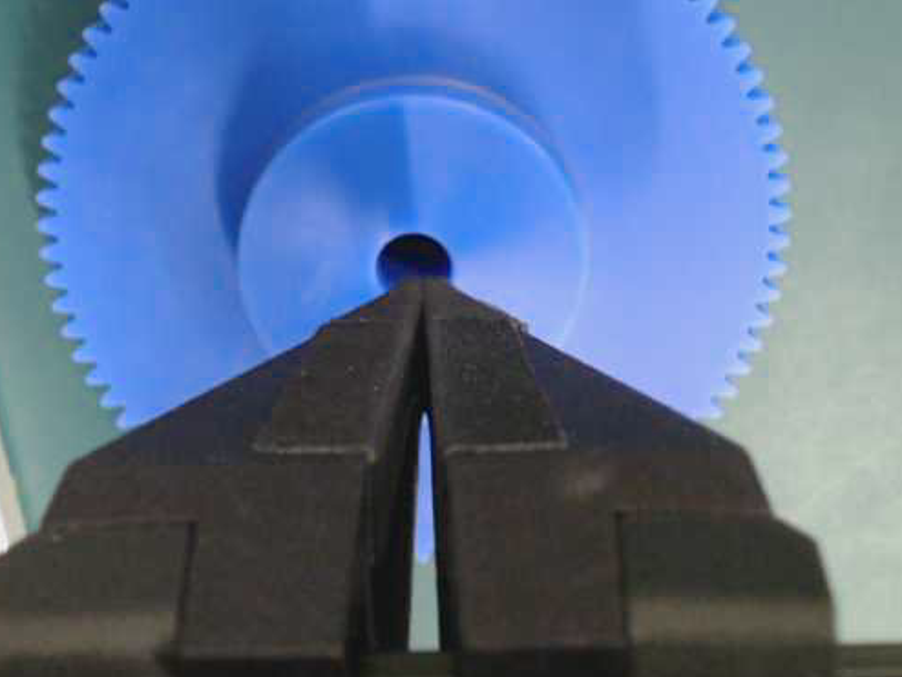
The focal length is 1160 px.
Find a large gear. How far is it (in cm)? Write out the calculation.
Location: (369, 52)
Edge pixels: (44, 141), (776, 132)
Size in the image = √((776 − 44)² + (141 − 132)²) = 732 px
Actual size ≈ 11.9 cm
Distance = focal length × actual size / size in the image = 1160 × 11.9 / 732 = 18.9 cm
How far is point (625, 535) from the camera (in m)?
0.088
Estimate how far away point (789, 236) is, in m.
0.209
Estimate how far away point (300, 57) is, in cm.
18.3
